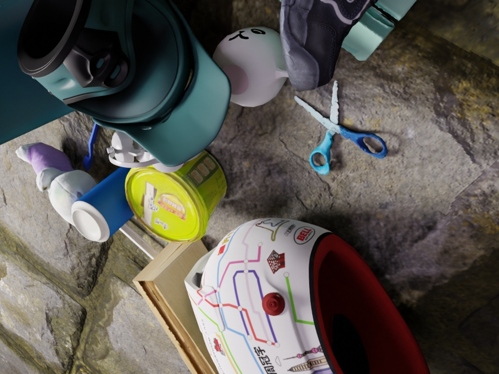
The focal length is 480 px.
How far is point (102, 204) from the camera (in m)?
0.76
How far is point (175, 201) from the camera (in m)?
0.68
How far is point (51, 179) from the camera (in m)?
0.84
